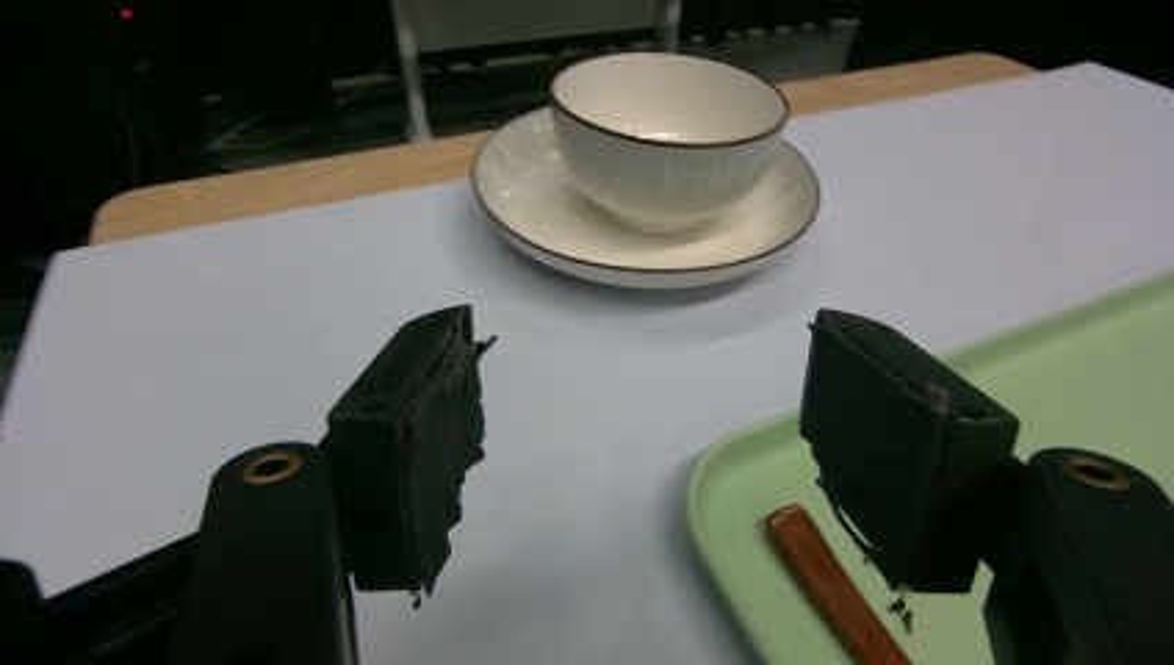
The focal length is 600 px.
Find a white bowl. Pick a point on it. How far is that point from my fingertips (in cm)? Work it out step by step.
Where the fingertips would meet: pixel (638, 373), depth: about 11.4 cm
White bowl: pixel (671, 117), depth: about 33.4 cm
Ahead = object depth - fingertip depth = 33.4 - 11.4 = 22.0 cm
Right of the fingertips: about 3.7 cm
Down from the fingertips: about -12.7 cm
Distance = sqrt(ahead^2 + right^2 + down^2) = sqrt(22.0^2 + 3.7^2 + (-12.7)^2) = 25.7 cm
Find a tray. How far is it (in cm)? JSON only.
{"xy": [1078, 369], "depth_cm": 26.1}
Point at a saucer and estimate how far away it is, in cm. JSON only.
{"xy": [552, 223], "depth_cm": 32.4}
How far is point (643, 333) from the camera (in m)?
0.274
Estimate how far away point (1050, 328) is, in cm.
26.9
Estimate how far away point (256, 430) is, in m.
0.230
